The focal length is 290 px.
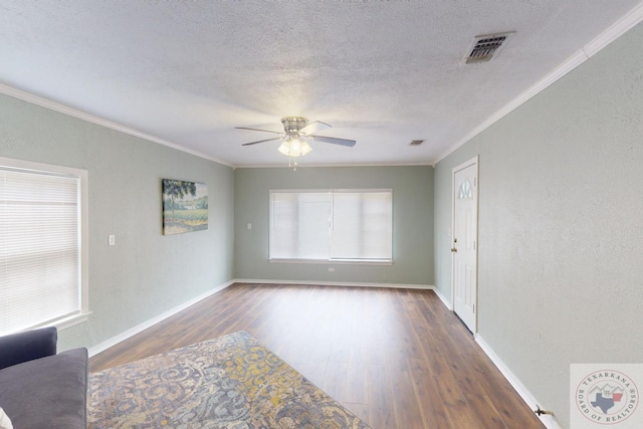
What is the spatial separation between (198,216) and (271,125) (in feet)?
8.00

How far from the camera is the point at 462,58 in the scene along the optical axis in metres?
1.79

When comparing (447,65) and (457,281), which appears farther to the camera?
(457,281)

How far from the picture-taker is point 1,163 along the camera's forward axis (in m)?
2.25

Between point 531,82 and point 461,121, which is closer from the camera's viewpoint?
point 531,82

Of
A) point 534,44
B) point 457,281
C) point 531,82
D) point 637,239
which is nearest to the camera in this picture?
point 637,239

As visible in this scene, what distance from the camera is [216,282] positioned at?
17.9 feet

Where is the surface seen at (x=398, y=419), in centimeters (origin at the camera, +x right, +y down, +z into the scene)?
(56, 149, 208)

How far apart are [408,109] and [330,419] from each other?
105 inches

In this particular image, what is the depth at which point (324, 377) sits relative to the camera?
260 centimetres

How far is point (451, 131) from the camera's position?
3.43m

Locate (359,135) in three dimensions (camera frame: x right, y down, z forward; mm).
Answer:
(478, -1006, 3617)

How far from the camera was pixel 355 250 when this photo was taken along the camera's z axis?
229 inches

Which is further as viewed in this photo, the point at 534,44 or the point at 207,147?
the point at 207,147

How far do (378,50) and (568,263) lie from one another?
180 centimetres

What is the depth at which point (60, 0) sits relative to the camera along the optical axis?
1.30m

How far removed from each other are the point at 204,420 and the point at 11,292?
1.95 metres

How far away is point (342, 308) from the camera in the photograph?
175 inches

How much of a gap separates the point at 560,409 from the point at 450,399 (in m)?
0.71

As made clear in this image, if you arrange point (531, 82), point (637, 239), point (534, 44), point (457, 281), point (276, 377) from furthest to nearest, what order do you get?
point (457, 281)
point (276, 377)
point (531, 82)
point (534, 44)
point (637, 239)

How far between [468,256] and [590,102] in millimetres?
2382

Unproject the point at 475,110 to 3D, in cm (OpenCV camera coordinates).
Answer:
(146, -99, 271)

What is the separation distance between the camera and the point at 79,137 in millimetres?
2855
